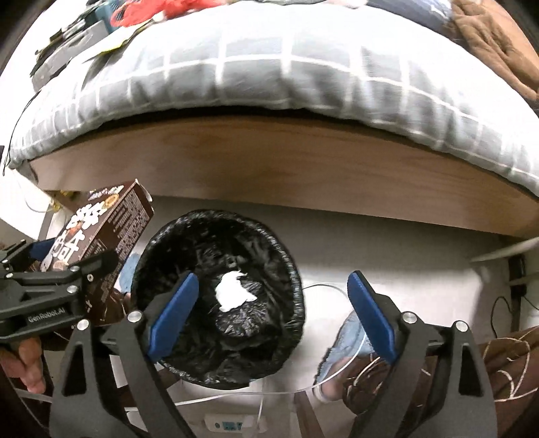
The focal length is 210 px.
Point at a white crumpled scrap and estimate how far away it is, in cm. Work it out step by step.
Pixel: (234, 290)
Opposite edges: (225, 273), (239, 306)
Span in pixels = sqrt((239 - 225)**2 + (306 - 273)**2) = 36 px
Real span ~ 7.9 cm
Depth = focal length * real span / span in pixels = 210 * 7.9 / 36 = 46.1 cm
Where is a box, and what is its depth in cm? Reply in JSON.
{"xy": [101, 229], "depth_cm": 11.8}
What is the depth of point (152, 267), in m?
0.31
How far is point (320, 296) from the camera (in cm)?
51.0
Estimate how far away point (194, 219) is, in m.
0.32
